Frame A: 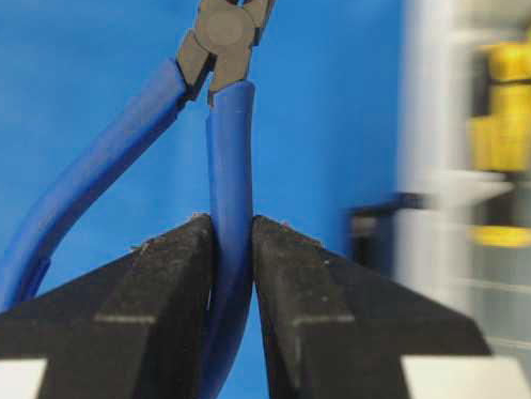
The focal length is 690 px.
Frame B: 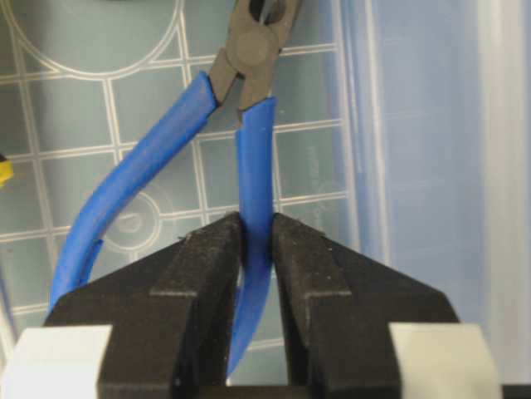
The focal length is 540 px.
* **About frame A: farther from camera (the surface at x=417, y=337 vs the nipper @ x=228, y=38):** nipper @ x=228, y=38
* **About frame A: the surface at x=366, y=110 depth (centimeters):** 32
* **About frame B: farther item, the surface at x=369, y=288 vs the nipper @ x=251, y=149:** nipper @ x=251, y=149
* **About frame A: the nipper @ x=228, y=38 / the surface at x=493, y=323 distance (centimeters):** 22
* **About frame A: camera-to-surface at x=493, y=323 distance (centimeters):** 30
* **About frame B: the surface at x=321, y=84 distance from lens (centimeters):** 18
